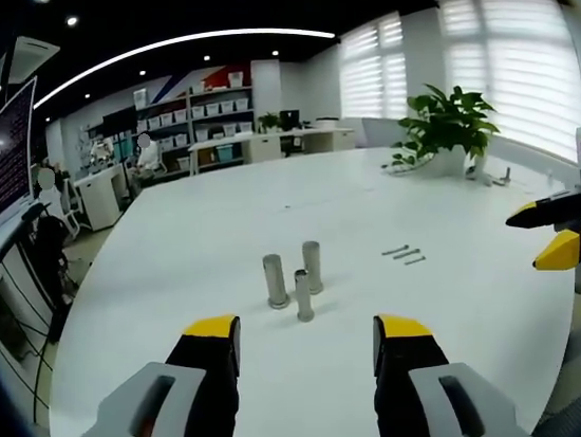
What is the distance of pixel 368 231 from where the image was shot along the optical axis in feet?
1.28

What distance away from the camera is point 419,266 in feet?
0.93

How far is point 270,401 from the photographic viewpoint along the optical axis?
0.471 feet

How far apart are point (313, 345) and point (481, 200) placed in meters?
0.62

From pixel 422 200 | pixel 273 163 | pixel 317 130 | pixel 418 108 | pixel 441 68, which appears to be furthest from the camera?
pixel 317 130

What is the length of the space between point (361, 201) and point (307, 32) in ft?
14.38

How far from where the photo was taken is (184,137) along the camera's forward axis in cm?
448.5

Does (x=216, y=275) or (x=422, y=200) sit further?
(x=422, y=200)

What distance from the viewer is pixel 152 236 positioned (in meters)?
0.44

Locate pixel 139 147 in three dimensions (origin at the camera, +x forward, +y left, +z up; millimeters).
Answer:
(3391, 2865, 1334)

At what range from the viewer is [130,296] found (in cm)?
26.5

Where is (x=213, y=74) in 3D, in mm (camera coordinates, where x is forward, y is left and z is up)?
(4466, 1927, 3529)

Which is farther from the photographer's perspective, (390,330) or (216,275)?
(216,275)

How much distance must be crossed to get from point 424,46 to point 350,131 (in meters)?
1.78

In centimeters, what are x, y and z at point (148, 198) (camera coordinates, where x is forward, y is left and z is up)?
(73.8, 55.0, 7.8)

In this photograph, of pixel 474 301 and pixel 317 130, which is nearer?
pixel 474 301

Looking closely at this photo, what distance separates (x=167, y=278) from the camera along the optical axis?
1.009ft

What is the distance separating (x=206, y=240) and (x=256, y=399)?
31.5 centimetres

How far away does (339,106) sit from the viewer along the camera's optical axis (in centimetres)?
409.6

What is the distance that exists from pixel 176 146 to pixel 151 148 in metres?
1.10

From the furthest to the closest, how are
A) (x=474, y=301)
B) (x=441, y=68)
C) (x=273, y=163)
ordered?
(x=441, y=68), (x=273, y=163), (x=474, y=301)

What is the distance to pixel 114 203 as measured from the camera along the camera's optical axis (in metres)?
2.65

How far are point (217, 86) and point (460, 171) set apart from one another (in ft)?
18.11
